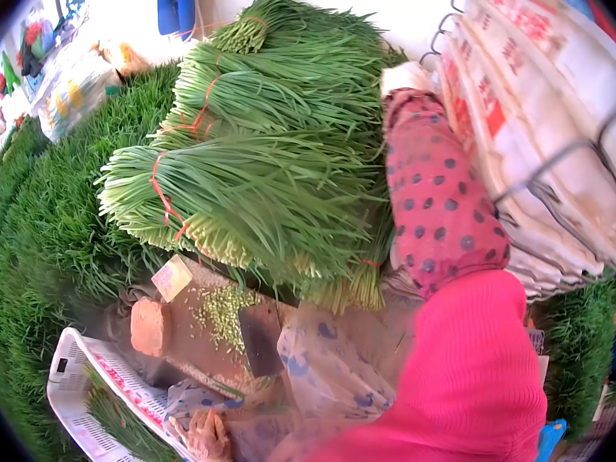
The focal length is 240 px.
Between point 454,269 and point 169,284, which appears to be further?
point 169,284

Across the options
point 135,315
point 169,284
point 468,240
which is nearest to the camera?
point 468,240

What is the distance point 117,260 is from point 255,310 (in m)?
0.505

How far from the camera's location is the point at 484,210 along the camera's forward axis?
15.8cm

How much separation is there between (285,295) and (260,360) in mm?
189

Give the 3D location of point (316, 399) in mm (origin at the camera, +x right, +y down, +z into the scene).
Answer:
(15, 321, 366)

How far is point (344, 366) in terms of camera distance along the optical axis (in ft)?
1.266

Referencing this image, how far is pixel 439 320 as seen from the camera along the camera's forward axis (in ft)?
0.495

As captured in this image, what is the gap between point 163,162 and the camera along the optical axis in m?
0.319

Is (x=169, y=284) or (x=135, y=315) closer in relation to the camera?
(x=135, y=315)

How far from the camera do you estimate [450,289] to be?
0.155m

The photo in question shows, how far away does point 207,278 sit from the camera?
0.623 m

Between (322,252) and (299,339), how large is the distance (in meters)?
0.191

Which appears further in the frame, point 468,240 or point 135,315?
point 135,315

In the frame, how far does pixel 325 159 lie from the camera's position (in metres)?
0.373

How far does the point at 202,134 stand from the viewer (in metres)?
0.486

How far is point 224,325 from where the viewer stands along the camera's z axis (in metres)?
0.568

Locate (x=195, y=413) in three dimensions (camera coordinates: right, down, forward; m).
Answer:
(-0.245, 0.396, 0.353)

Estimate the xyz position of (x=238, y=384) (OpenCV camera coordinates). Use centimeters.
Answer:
(-18.4, 40.5, 50.7)

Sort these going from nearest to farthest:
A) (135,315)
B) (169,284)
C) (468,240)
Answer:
(468,240) → (135,315) → (169,284)

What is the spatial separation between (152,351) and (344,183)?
2.036 feet

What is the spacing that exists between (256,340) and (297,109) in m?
0.552

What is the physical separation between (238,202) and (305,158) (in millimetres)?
130
